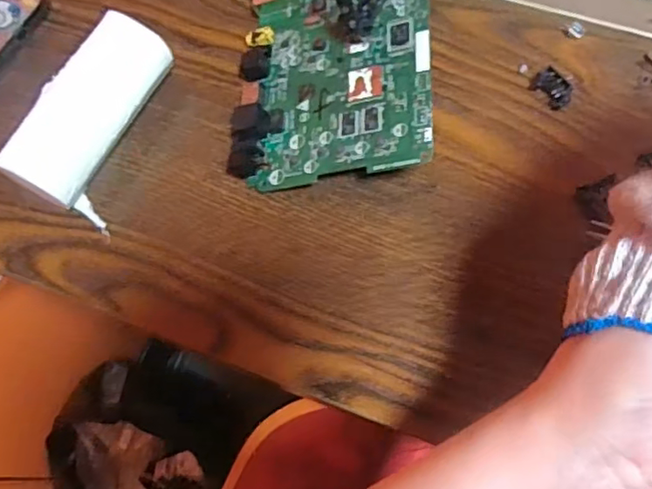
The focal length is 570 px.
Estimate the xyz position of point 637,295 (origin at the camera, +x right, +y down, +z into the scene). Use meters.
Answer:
(0.089, 0.015, 0.154)

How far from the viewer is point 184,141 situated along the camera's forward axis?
347mm

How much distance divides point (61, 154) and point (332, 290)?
0.510 ft

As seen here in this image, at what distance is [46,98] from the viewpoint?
33.0 cm

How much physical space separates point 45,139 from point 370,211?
0.170 meters

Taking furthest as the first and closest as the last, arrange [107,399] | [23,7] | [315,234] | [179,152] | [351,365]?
[107,399] → [23,7] → [179,152] → [315,234] → [351,365]

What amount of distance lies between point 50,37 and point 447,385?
309 mm

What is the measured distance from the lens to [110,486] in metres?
0.757

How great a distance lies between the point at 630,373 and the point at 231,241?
8.58 inches

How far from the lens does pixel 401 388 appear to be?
0.274 metres

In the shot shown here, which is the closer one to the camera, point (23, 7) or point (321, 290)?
point (321, 290)

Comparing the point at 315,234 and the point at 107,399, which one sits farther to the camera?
the point at 107,399

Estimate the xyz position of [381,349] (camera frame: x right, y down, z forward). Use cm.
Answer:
(2.9, 5.4, 28.4)

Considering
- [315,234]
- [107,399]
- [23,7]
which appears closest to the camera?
[315,234]

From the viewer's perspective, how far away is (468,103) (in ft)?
1.083

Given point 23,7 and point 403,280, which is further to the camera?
point 23,7

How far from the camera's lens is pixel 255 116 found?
13.10 inches

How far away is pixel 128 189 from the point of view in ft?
1.110

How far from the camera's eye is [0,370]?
0.799 meters

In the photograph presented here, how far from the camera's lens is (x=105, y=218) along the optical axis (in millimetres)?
331

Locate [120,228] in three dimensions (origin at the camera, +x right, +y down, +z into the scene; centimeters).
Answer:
(-10.9, -0.6, 32.9)

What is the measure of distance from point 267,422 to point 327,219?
18.2cm

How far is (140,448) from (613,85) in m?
0.678
